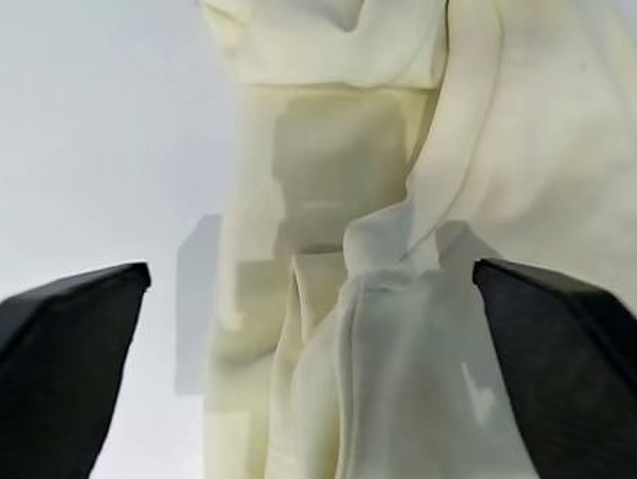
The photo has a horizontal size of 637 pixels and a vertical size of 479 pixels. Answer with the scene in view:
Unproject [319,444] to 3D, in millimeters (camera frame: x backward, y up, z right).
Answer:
(-92, -44, 0)

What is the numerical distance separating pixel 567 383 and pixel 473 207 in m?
0.069

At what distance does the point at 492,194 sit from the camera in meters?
0.125

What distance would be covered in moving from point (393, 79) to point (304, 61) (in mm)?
26

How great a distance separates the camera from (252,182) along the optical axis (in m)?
0.136

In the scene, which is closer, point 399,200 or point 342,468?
point 342,468

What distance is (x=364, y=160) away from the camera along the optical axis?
5.29 inches

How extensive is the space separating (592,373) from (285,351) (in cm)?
7.5

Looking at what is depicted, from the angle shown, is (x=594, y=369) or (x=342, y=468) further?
(x=342, y=468)

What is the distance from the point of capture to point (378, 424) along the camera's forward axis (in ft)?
0.285

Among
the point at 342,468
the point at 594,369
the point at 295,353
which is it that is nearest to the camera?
the point at 594,369

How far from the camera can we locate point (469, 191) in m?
0.126

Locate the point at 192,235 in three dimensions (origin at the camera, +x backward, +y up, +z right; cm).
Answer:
(-16.2, 0.1, -4.5)

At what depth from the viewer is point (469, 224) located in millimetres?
124

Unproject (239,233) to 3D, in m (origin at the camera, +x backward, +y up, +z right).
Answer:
(-0.134, 0.002, -0.024)

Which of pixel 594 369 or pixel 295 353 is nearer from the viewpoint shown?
pixel 594 369

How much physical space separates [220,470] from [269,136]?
9.8 cm

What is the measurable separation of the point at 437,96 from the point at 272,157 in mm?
54

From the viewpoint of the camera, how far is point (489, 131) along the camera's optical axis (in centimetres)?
12.7

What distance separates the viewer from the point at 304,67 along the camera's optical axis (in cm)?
13.0

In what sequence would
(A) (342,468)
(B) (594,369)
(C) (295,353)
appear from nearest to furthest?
(B) (594,369) → (A) (342,468) → (C) (295,353)

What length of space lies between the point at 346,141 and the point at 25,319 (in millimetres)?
94

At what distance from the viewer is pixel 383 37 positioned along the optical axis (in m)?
0.126
